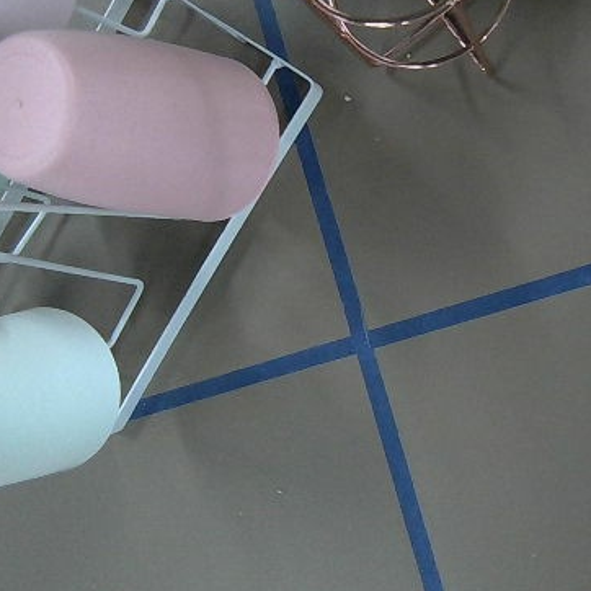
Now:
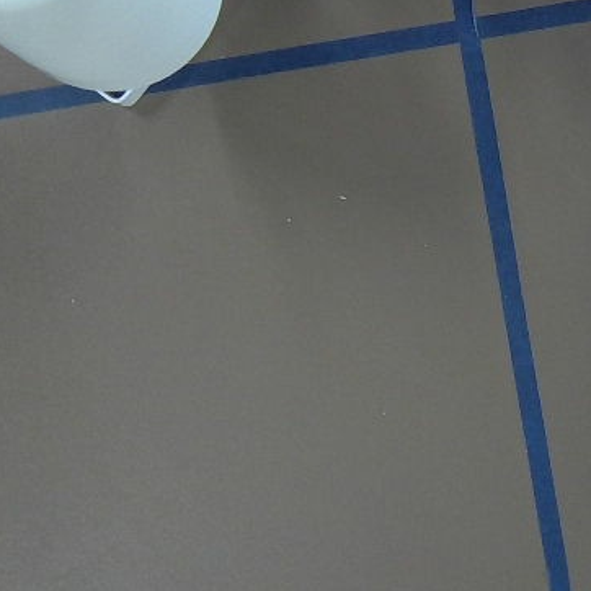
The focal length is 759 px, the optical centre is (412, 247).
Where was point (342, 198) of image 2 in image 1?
[278, 491]
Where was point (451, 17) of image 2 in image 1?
[347, 333]
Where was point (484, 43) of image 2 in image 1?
[376, 351]
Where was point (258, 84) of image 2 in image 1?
[207, 404]
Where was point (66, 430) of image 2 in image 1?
out of view
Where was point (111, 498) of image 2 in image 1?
out of view
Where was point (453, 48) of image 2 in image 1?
[351, 358]
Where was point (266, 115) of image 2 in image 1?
[215, 428]
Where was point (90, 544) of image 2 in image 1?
out of view
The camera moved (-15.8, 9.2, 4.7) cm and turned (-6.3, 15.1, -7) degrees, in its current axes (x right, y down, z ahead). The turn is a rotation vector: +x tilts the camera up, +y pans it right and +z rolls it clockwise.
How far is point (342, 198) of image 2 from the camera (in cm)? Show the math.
Same point in image 1: (278, 491)
Lens distortion: small
Corrected for the turn = (278, 491) rotated by (6.3, -15.1, 7) degrees = (37, 387)
Disparity in x = 37 − 342 = -305 px
Pixels from centre = 37 − 412 = -375 px
Depth = (focal length × move right − pixels from centre × move ahead) ÷ disparity = (759 × (-15.8) − (-375) × 4.7) ÷ (-305) = (-11992.2 − (-1762.5)) ÷ (-305) = -10229.7 ÷ (-305) = 33.5 cm
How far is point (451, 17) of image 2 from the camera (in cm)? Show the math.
Same point in image 1: (347, 333)
Lens distortion: small
Corrected for the turn = (347, 333) rotated by (6.3, -15.1, 7) degrees = (132, 230)
Disparity in x = 132 − 451 = -319 px
Pixels from centre = 132 − 412 = -280 px
Depth = (focal length × move right − pixels from centre × move ahead) ÷ disparity = (759 × (-15.8) − (-280) × 4.7) ÷ (-319) = (-11992.2 − (-1316)) ÷ (-319) = -10676.2 ÷ (-319) = 33.5 cm
